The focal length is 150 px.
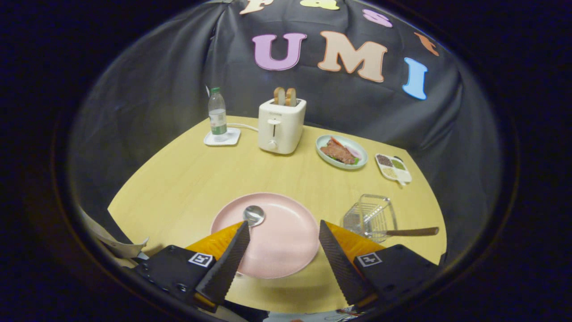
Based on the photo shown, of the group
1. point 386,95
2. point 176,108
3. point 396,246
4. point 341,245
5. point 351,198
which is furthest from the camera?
point 176,108

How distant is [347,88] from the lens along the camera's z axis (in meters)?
0.59

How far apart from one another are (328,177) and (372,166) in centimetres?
21.7

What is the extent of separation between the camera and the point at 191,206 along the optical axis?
29.7cm

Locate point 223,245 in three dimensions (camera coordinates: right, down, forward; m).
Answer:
(-0.050, 0.069, 0.088)

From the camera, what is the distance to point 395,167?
0.48 m

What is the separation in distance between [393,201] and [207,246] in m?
0.50

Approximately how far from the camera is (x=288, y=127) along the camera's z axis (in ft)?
1.37

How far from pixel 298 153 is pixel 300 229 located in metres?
0.31

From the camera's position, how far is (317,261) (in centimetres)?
22.9

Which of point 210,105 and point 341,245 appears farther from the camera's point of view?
point 210,105

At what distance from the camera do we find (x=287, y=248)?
0.24 m

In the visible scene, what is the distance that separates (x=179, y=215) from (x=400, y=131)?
1064mm

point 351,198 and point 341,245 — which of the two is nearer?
point 341,245

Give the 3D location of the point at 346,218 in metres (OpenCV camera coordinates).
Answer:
(0.128, 0.134, 0.292)

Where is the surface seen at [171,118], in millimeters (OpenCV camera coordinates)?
(-757, -356, 665)

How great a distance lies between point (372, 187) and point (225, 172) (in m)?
0.46

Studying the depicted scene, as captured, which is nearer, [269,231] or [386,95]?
[269,231]

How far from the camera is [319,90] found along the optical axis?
643mm

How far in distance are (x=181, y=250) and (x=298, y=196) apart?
1.073 feet

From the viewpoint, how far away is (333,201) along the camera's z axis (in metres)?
0.37

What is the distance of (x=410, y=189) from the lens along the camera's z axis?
418 millimetres

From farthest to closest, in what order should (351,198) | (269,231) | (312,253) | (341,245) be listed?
(351,198), (269,231), (312,253), (341,245)
